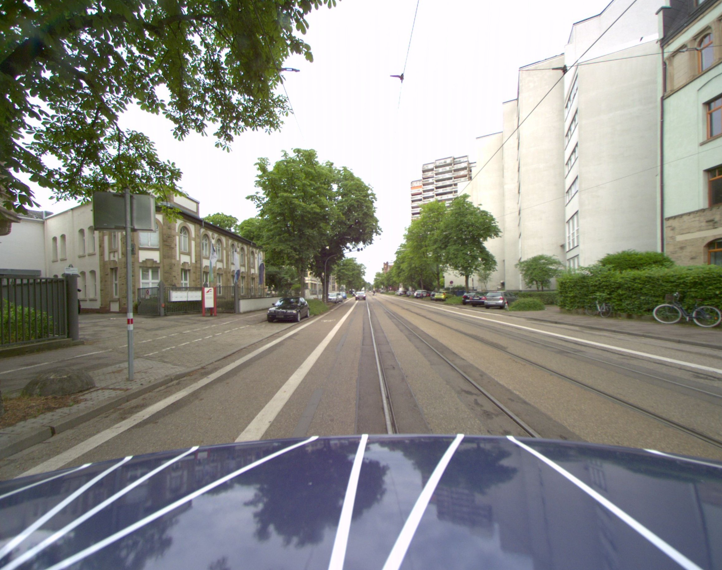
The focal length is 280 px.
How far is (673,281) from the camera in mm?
10194

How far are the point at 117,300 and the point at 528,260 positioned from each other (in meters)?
35.4

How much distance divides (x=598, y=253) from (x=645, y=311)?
13.7 m

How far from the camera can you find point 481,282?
4465cm

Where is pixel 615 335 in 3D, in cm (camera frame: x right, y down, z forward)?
(888, 177, 963)

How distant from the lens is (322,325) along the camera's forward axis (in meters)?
14.3

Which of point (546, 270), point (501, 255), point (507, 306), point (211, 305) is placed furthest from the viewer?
point (501, 255)

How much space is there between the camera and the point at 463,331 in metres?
10.7

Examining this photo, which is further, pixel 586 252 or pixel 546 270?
pixel 546 270

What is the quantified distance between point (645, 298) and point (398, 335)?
33.9 feet

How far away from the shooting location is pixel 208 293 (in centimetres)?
1730

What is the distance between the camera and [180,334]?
37.1 ft

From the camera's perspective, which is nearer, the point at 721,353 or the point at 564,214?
the point at 721,353

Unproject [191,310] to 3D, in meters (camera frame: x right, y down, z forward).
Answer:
(-11.59, 1.79, 19.59)

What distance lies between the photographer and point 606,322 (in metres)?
12.0

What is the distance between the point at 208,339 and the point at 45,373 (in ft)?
14.9

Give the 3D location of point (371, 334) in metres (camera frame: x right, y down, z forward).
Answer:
(0.41, 1.87, 10.67)

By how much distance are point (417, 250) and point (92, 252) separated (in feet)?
124

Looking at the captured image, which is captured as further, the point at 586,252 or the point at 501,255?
the point at 501,255

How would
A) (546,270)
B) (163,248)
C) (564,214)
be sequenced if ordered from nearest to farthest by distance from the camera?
(163,248)
(546,270)
(564,214)

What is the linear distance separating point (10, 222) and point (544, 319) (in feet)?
58.2

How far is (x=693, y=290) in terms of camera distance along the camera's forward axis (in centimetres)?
955

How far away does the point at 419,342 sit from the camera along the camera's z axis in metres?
8.89
